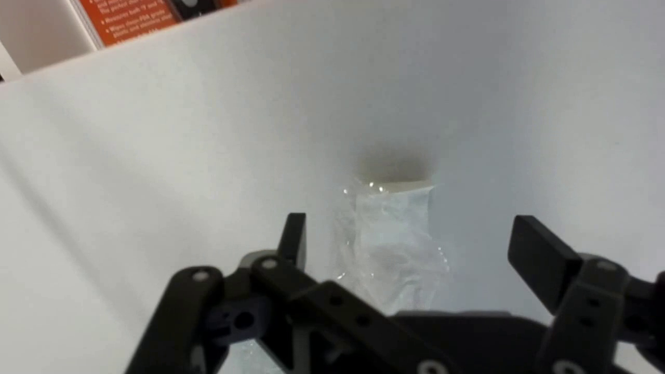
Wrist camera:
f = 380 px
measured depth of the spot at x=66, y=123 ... 21.0cm.
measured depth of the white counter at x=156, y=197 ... 22.4cm.
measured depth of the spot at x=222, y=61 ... 18.6cm.
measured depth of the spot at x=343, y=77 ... 18.7cm.
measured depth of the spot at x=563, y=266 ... 12.5cm.
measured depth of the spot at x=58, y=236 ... 24.3cm.
